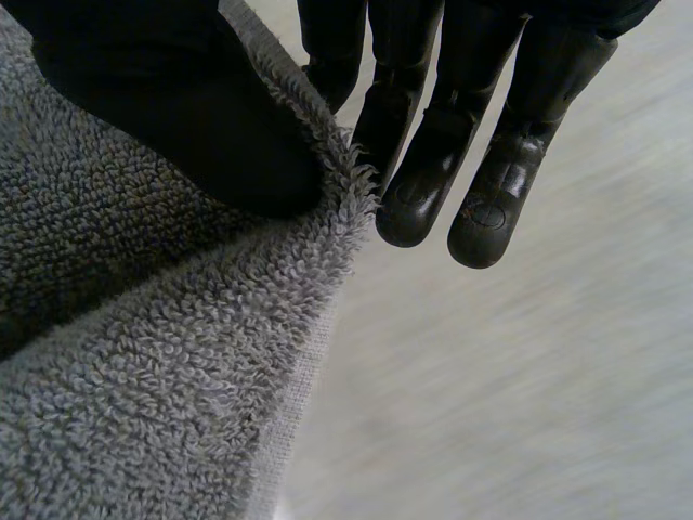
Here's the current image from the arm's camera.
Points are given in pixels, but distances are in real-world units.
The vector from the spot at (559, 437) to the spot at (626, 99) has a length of 380 mm.
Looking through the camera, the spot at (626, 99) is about 468 mm away.
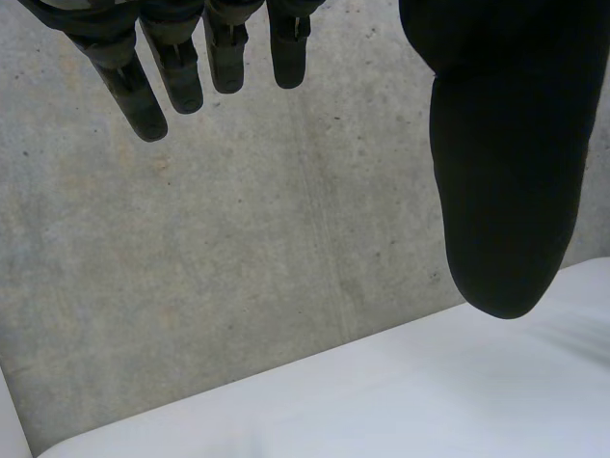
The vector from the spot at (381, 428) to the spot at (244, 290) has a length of 325 mm.
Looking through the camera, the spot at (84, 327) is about 625 mm away.
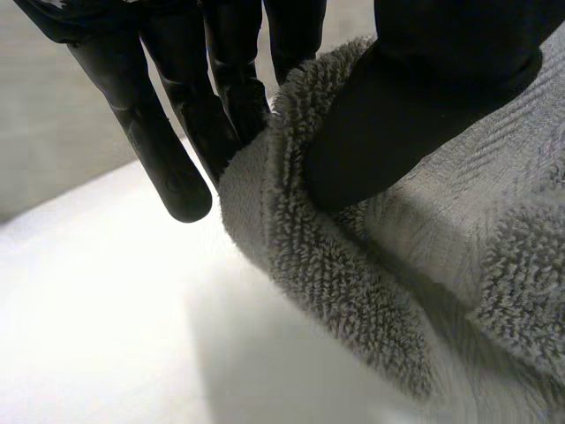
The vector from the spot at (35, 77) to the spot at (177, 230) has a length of 408 mm.
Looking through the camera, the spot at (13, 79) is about 561 mm away.
